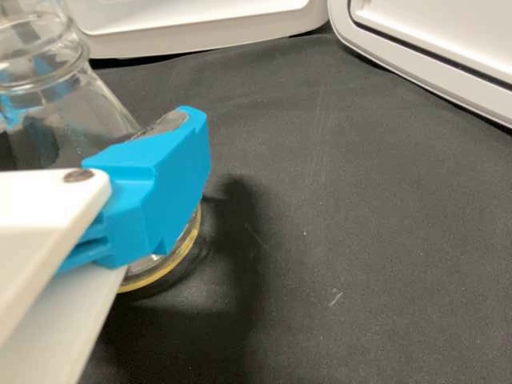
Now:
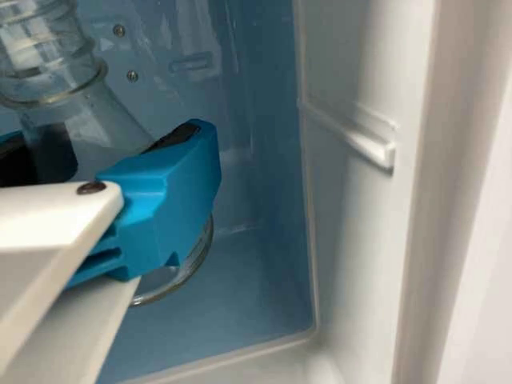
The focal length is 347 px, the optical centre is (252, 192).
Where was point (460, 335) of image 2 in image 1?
out of view
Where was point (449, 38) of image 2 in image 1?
out of view
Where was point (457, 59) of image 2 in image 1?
out of view
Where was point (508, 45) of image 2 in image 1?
out of view
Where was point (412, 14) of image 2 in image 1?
out of view
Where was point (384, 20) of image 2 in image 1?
out of view
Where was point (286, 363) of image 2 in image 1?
out of view
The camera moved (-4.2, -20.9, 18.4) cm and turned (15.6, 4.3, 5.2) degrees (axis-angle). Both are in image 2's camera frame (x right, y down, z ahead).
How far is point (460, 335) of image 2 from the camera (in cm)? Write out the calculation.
In image 1: out of view, so can't triangulate
Estimated depth ≈ 11.2 cm
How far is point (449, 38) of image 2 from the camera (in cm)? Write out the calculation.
In image 1: out of view, so can't triangulate
Estimated depth ≈ 7.7 cm
